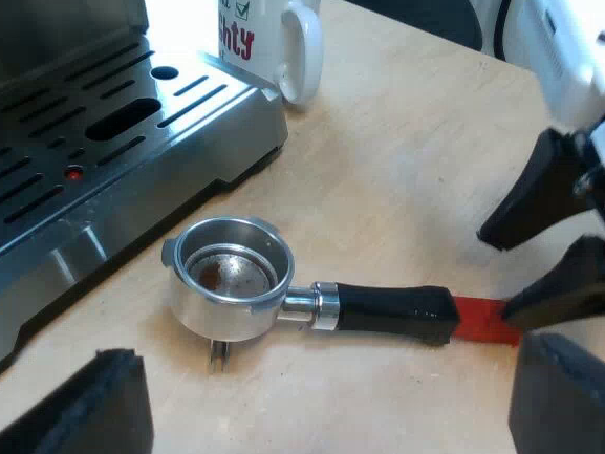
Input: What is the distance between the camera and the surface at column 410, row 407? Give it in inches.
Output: Its depth is about 13.1 inches.
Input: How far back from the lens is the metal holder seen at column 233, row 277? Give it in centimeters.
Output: Around 32.7 centimeters.
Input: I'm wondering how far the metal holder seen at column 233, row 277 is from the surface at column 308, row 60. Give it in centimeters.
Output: About 21.2 centimeters apart.
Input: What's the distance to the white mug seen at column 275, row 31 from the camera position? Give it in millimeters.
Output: I'd estimate 495 millimeters.
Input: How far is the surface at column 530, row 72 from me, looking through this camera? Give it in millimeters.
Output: It's 614 millimeters away.
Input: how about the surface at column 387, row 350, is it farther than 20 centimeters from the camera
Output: yes
